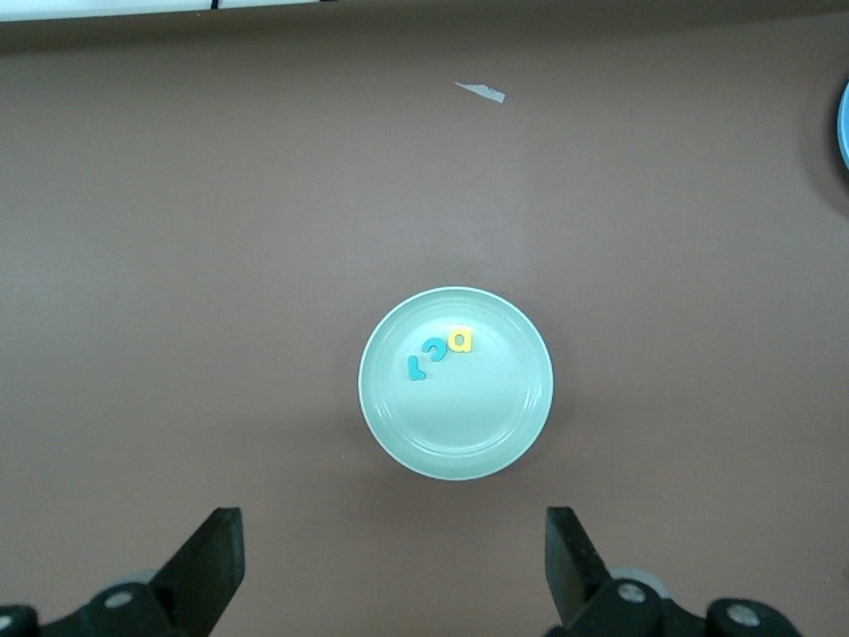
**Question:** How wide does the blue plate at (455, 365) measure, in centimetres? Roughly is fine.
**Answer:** ~20cm

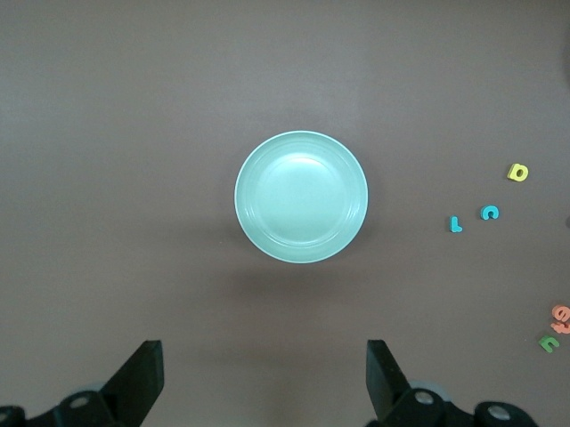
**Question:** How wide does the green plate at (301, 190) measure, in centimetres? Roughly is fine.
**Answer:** ~20cm

